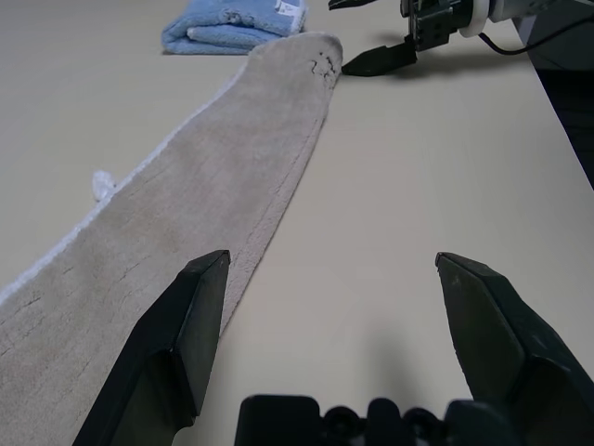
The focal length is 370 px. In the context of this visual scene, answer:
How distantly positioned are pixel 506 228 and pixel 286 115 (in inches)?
7.61

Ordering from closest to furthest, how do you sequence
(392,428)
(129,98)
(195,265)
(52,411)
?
(392,428) → (195,265) → (52,411) → (129,98)

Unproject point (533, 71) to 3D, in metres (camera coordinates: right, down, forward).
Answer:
(0.251, -0.166, 0.383)

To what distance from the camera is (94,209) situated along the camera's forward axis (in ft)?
0.785

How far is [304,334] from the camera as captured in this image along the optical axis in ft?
0.598

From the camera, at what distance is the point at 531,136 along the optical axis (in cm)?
29.6

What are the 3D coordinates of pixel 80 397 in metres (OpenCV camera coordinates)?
(-0.095, 0.075, 0.160)

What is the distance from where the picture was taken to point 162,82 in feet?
1.336

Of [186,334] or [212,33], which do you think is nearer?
[186,334]

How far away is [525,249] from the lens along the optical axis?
8.41 inches

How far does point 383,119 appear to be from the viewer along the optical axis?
32.5 cm

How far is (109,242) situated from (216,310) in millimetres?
144

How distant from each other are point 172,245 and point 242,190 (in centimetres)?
6.1

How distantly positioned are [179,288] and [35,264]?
0.584 feet

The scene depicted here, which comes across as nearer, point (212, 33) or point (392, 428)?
point (392, 428)

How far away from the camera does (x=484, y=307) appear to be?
0.090 meters

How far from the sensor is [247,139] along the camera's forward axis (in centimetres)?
28.7

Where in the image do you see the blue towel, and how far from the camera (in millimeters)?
(233,24), 465 millimeters
